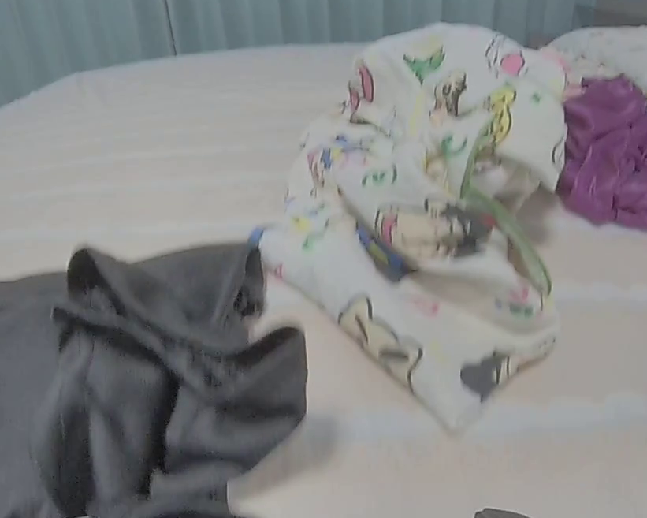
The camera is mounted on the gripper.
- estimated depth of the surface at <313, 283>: 20 centimeters
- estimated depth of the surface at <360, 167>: 23 centimeters
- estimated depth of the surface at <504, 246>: 19 centimeters
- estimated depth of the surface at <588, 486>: 12 centimeters
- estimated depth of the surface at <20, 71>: 148 centimeters
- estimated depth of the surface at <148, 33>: 143 centimeters
